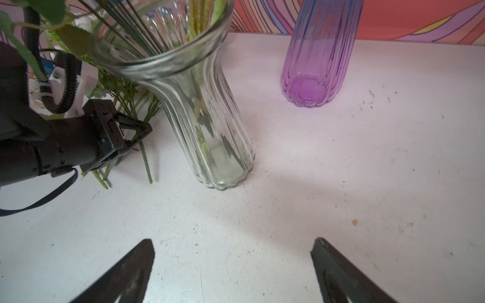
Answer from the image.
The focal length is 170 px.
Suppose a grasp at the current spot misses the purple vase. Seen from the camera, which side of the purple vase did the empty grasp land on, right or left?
left

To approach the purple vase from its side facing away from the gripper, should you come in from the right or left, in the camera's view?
right

